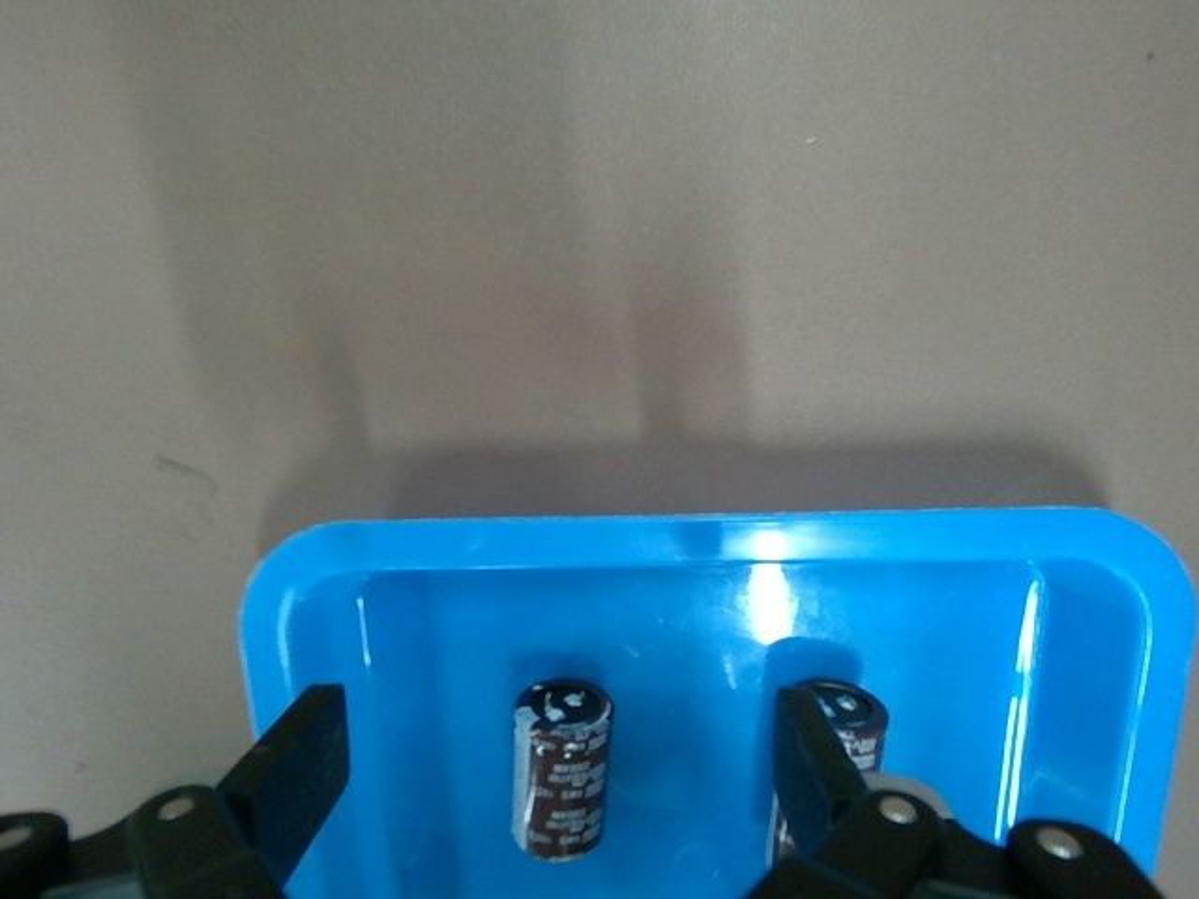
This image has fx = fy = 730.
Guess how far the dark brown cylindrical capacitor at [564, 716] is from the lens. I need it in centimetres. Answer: ~21.4 cm
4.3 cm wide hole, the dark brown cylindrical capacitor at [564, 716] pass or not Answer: Yes
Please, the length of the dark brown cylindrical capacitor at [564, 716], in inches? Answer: ~2.1 in
